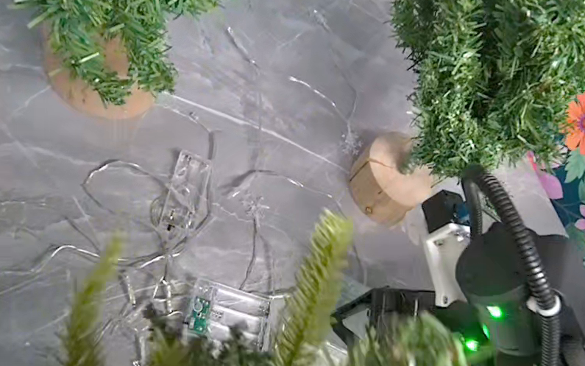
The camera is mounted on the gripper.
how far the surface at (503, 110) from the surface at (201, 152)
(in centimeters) 30.9
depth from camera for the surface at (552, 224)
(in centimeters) 72.7
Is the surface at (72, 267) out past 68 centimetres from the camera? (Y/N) N
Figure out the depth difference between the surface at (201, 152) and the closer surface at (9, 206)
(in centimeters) 9.4
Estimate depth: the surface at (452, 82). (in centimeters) 38.7
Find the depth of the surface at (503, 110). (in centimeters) 37.4
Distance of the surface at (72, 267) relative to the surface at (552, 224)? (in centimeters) 65.6
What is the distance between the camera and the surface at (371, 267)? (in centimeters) 55.4
